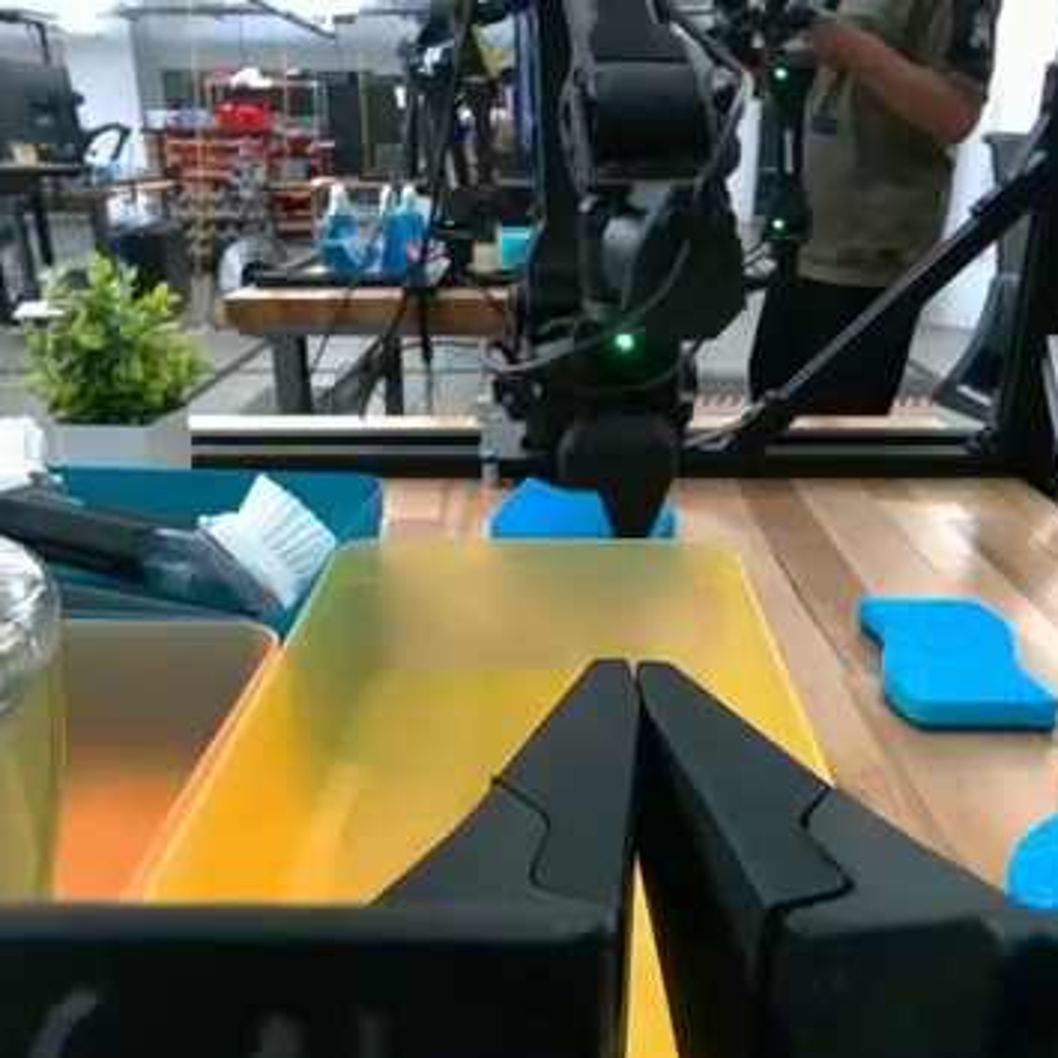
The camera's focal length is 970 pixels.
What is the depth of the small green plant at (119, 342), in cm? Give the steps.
Real size ≈ 10.0 cm
Edge pixels: (84, 422), (140, 296)
Size in pixels = √((140 − 84)² + (422 − 296)²) = 138 px
Distance = focal length × real size / size in pixels = 970 × 10.0 / 138 = 70.3 cm
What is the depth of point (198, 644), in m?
0.414
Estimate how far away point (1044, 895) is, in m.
0.325
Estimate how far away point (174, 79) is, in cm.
397.6
